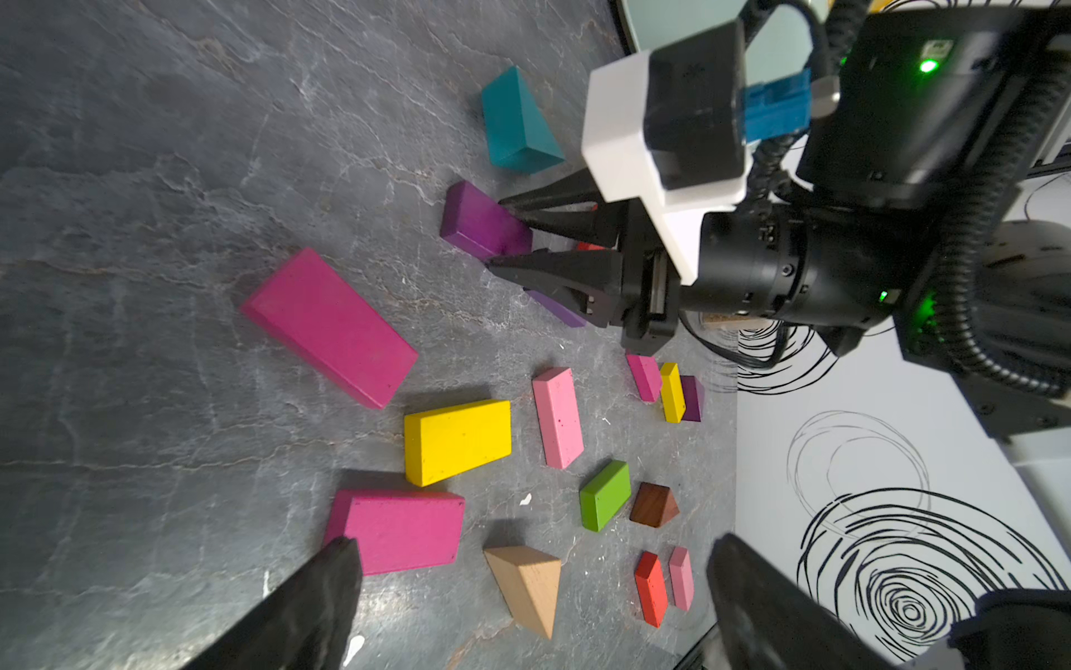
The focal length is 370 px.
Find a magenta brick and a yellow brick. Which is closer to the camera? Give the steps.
Magenta brick: at (303, 305), depth: about 13.5 cm
Yellow brick: at (455, 438), depth: about 18.6 cm
Depths: 13.5 < 18.6
Closer to the camera: magenta brick
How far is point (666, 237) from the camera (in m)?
0.146
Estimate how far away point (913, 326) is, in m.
0.168
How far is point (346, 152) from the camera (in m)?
0.163
